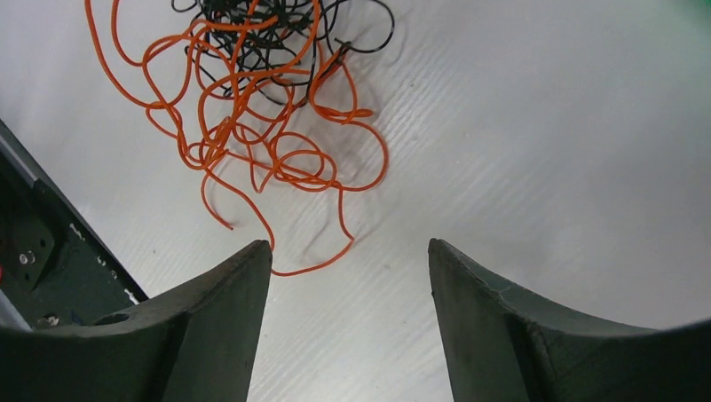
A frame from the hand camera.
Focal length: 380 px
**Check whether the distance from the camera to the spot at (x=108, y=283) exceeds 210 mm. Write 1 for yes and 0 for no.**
1

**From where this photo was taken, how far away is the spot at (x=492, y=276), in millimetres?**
About 103 mm.

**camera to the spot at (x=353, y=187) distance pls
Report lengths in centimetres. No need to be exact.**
About 20 cm.

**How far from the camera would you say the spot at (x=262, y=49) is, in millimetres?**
Close to 201 mm.

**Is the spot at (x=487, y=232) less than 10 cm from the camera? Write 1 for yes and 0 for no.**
0

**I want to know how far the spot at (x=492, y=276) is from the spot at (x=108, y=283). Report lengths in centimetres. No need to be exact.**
About 29 cm apart.

